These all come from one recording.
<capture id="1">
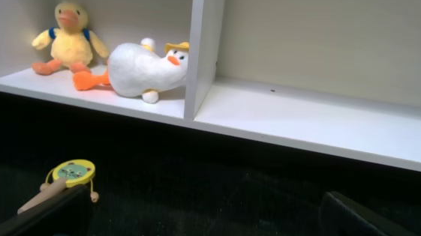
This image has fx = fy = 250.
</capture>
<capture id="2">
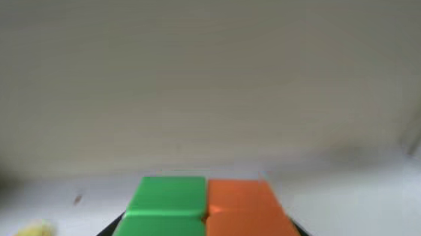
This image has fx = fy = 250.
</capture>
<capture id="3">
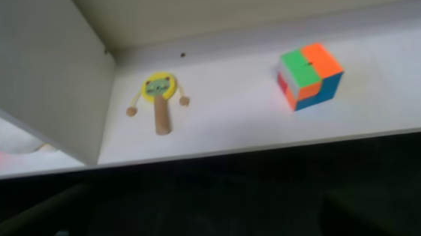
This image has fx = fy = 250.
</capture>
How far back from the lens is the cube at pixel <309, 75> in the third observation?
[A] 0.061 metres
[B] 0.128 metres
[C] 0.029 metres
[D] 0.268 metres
D
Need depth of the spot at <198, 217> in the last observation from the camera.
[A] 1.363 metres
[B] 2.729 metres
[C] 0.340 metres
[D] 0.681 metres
C
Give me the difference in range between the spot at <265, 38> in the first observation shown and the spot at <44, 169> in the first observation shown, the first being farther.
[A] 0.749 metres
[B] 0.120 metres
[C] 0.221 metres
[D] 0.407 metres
B
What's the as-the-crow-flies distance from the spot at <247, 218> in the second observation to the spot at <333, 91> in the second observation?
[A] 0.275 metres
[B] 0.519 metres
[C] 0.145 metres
A
